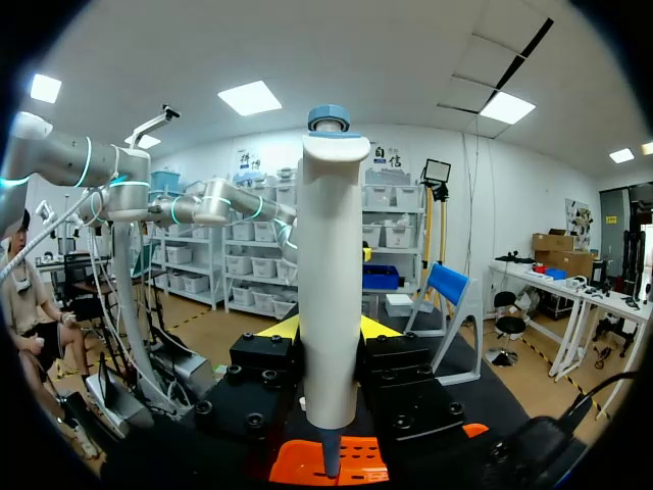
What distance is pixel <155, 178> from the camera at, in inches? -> That's 102.3 in.
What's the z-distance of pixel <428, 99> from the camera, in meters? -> It's 1.889 m away.
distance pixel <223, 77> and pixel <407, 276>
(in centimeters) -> The distance is about 315.2 cm.
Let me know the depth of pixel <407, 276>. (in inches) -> 102.7 in from the camera.
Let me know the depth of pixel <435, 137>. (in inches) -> I'd estimate 99.5 in.
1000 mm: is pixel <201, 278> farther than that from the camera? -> yep
